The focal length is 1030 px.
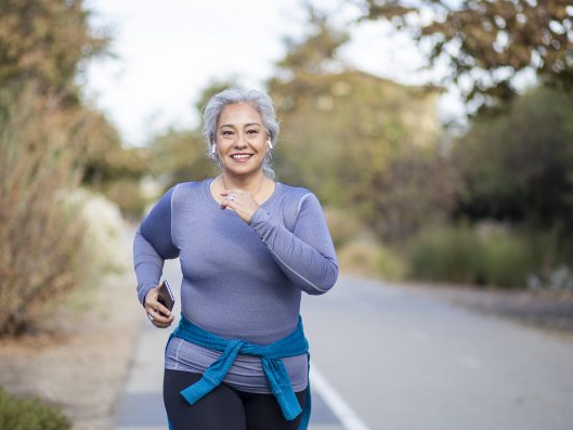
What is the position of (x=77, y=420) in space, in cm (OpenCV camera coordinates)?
(-164, 161, 802)

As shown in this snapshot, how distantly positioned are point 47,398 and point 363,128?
34.9m

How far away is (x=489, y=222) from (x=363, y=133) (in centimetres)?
983

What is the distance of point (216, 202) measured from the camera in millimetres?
3890

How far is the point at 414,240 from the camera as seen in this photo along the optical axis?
31.8 m

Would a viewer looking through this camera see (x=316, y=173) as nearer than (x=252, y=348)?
No

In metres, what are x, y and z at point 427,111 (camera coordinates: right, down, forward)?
(7.13, -5.27, 52.19)

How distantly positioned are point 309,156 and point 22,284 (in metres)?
40.7

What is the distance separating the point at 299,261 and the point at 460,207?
31.1 metres

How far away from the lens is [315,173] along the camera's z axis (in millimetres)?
50050

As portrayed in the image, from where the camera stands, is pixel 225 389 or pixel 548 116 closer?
pixel 225 389

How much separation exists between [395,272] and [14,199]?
852 inches

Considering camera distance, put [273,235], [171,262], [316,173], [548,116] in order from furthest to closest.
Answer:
1. [316,173]
2. [171,262]
3. [548,116]
4. [273,235]

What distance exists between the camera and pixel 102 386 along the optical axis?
9.72 meters

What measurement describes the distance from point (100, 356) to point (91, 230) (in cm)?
314

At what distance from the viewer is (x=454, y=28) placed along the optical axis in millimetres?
11802

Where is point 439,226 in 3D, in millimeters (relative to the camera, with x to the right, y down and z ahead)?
(4897, 382, 33050)

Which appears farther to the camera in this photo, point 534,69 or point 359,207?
point 359,207

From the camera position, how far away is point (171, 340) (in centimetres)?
389

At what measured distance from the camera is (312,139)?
172 feet

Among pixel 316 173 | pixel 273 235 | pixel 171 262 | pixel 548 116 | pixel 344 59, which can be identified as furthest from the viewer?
pixel 344 59

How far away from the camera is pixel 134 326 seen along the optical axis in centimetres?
1561

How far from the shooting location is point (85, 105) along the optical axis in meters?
20.0
